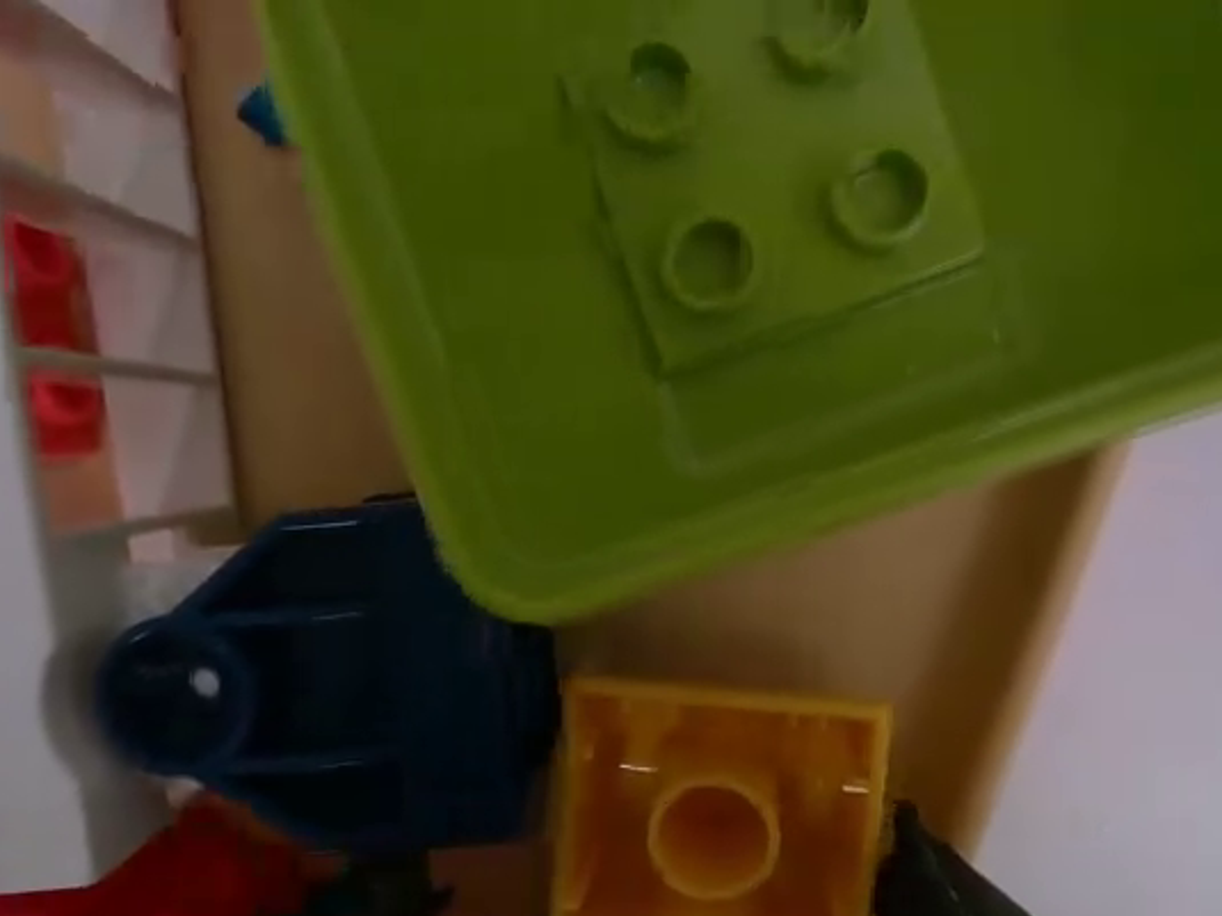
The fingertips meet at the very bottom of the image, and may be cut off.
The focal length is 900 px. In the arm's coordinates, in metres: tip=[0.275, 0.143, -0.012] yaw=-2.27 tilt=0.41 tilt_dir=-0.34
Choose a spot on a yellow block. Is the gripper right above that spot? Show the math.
Yellow block: at (709, 910)
Going straight down, the gripper lands at: (654, 880)
Offset right in the image ≈ 0.006 m
Offset up in the image ≈ 0.000 m
Image right, in the arm's axes = (cos(yaw), sin(yaw)) = (cos(-2.27), sin(-2.27)) = (-0.644, -0.765)
Image up, in the arm's axes = (-sin(yaw), cos(yaw)) = (0.765, -0.644)
Move = offset right * image right + offset up * image up = 0.006 * (-0.644, -0.765) + 0.000 * (0.765, -0.644) = (-0.004, -0.005) m
Goal = tip + move = (0.275, 0.143) + (-0.004, -0.005) = (0.271, 0.138) m
Distance to move = sqrt((-0.004)^2 + (-0.005)^2) = 0.006 m
Lined up (within 0.02 m)? 0.006 < 0.02, so yes
